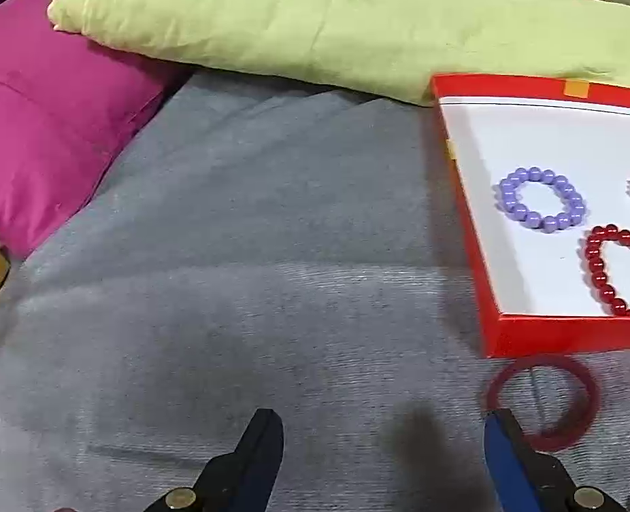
The camera depth at the surface at (299, 259) is 22.9 centimetres.
The range from the camera to the surface at (318, 349) is 18.5 centimetres.
As far as I can tell, the surface at (472, 303) is 19.0 centimetres from the camera.
The distance between the camera and the surface at (620, 145) comes out to 26.5 centimetres.
The depth of the surface at (101, 379) is 19.2 centimetres.
The range from the camera to the surface at (152, 179) is 31.7 centimetres.
A straight line from the surface at (299, 259) to the surface at (152, 179) would be 16.6 centimetres long.
